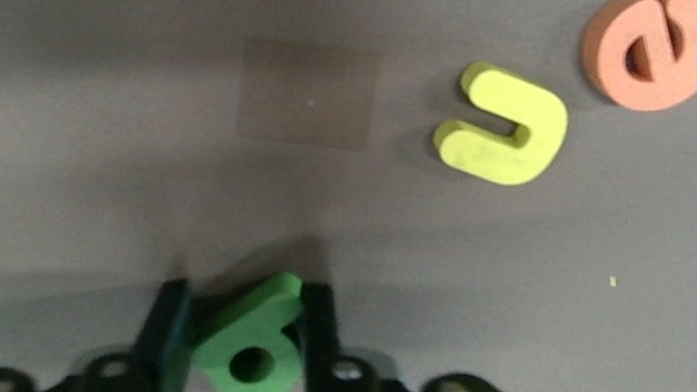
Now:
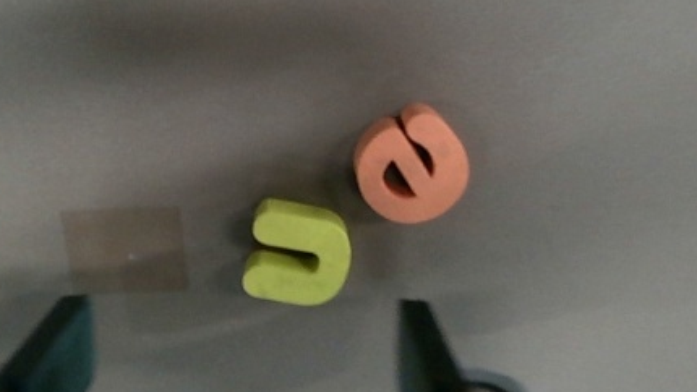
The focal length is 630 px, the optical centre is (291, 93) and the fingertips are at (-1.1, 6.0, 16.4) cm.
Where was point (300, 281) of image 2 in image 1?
[502, 155]
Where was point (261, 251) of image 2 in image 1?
[459, 120]
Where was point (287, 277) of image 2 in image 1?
[489, 149]
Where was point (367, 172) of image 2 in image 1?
[610, 45]
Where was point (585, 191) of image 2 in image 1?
out of view
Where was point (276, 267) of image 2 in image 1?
[479, 136]
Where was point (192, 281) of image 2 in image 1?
[371, 141]
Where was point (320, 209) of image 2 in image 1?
[538, 85]
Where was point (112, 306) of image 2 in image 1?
[275, 157]
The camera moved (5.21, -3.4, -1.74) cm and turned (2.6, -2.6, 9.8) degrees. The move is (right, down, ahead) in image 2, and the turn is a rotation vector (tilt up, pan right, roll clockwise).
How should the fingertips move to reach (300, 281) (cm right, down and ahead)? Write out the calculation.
In image 1: (502, 155)
Lens distortion: small
Without the rotation = (502, 155) rotated by (-2.6, 2.6, -9.8) degrees = (545, 145)
Disparity in x = 545 - 300 = 245 px
Pixels from centre = 545 - 291 = 254 px
Depth = (focal length * move right - pixels from centre * move ahead) / disparity = (630 * 5.21 - 254 * (-1.74)) / 245 = (3282.3 - (-441.96)) / 245 = 3724.26 / 245 = 15.2 cm
Right of the camera = (x - centre x) * depth / focal length = (300 - 291) * 15.2 / 630 = 0.2 cm
Down from the camera = (y - centre y) * depth / focal length = (281 - 93) * 15.2 / 630 = 4.5 cm
Offset = (right, down, depth) - fingertips = (0.2, 4.5, 15.2) - (-1.1, 6.0, 16.4) = (1.3, -1.5, -1.2) cm
Between the fingers? maybe
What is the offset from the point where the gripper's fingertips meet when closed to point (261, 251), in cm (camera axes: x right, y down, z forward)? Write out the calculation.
In image 1: (459, 120)
Lens distortion: small
Without the rotation = (459, 120) rotated by (-2.6, 2.6, -9.8) degrees = (495, 117)
Disparity in x = 495 - 261 = 234 px
Pixels from centre = 495 - 291 = 204 px
Depth = (focal length * move right - pixels from centre * move ahead) / disparity = (630 * 5.21 - 204 * (-1.74)) / 234 = (3282.3 - (-354.96)) / 234 = 3637.26 / 234 = 15.5 cm
Right of the camera = (x - centre x) * depth / focal length = (261 - 291) * 15.5 / 630 = -0.7 cm
Down from the camera = (y - centre y) * depth / focal length = (251 - 93) * 15.5 / 630 = 3.9 cm
Offset = (right, down, depth) - fingertips = (-0.7, 3.9, 15.5) - (-1.1, 6.0, 16.4) = (0.4, -2.1, -0.9) cm
Between the fingers? no
